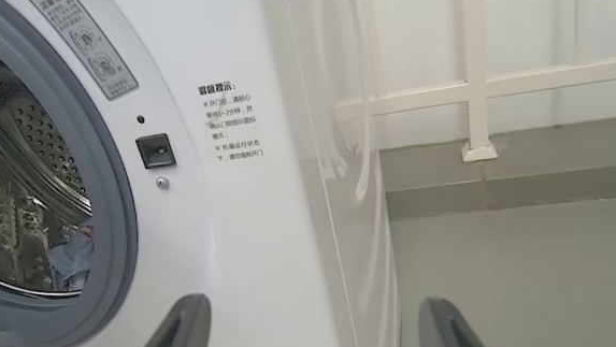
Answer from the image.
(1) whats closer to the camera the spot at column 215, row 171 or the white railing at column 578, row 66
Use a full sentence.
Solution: Of the spot at column 215, row 171 and the white railing at column 578, row 66, the lower depth value goes to the spot at column 215, row 171.
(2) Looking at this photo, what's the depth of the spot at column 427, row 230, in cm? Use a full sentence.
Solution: The z-distance from the camera to the spot at column 427, row 230 is 96.2 cm.
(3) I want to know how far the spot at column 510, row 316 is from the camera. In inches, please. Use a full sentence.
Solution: The distance between the lens and the spot at column 510, row 316 is 28.6 in.
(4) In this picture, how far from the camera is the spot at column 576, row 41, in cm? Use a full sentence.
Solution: The camera is separated from the spot at column 576, row 41 by 92.3 cm.
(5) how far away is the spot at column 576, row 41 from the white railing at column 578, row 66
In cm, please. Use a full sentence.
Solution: The real-world distance between the white railing at column 578, row 66 and the spot at column 576, row 41 is approximately 4.1 cm.
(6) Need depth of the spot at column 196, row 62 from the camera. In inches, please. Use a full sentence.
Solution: From where the picture was taken, the spot at column 196, row 62 is about 11.0 in away.
